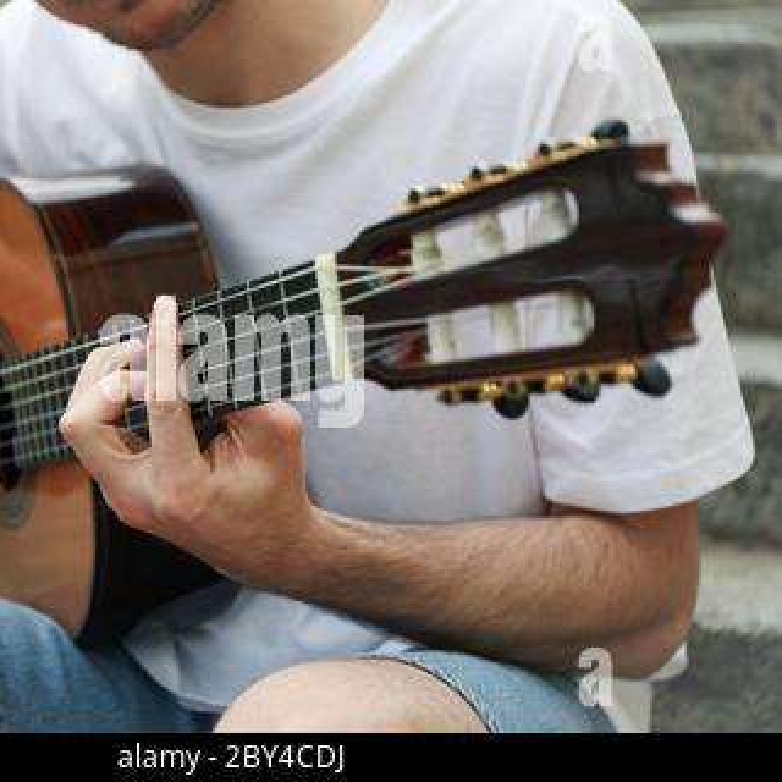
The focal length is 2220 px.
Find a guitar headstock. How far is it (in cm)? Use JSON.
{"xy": [538, 274], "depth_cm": 89.2}
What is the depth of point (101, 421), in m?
1.026
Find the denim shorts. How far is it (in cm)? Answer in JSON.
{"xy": [138, 705], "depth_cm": 123.5}
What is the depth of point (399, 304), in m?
0.937
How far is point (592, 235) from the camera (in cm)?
87.6
